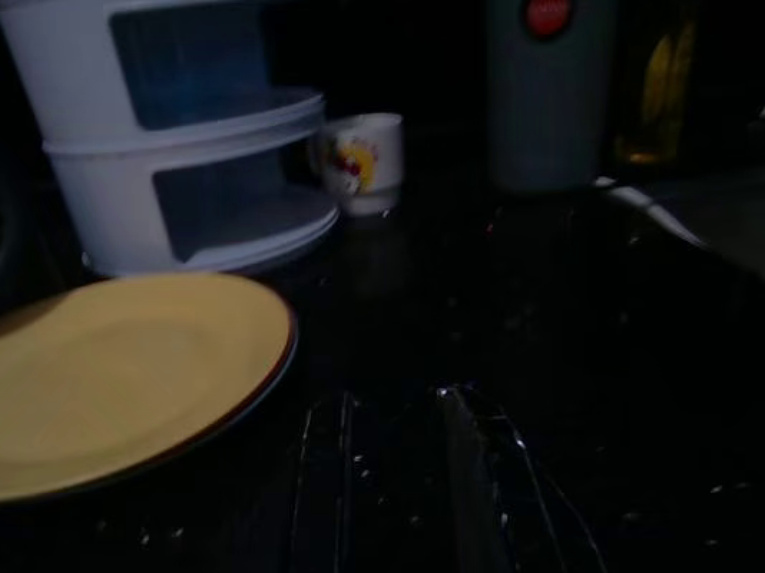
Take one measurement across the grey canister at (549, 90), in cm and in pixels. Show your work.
Actual size: about 10.5 cm
Edges: (489, 90), (606, 90)
Size in pixels = 606 - 489 = 117 px
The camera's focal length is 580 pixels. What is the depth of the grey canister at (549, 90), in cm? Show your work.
Distance = focal length * actual size / size in pixels = 580 * 10.5 / 117 = 52.1 cm
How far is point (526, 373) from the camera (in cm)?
30.6
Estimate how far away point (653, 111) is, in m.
0.608
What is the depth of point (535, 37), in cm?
49.7
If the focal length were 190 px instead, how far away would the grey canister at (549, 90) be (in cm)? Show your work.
Distance = focal length * actual size / size in pixels = 190 * 10.5 / 117 = 17.1 cm
